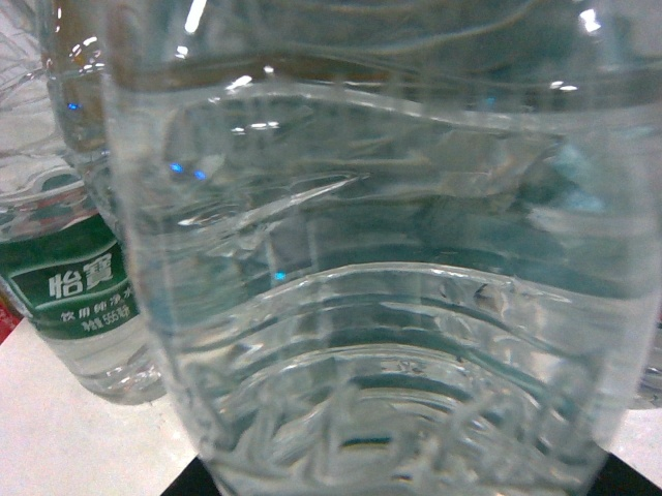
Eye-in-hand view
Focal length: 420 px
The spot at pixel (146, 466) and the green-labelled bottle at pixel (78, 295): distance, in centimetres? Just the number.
9.2

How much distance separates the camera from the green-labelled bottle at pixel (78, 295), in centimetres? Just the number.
16.3

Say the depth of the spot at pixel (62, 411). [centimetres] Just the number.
22.3

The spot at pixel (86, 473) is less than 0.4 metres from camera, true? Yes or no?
Yes

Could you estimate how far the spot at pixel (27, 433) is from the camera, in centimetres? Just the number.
21.5

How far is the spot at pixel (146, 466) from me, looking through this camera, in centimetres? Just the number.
19.6

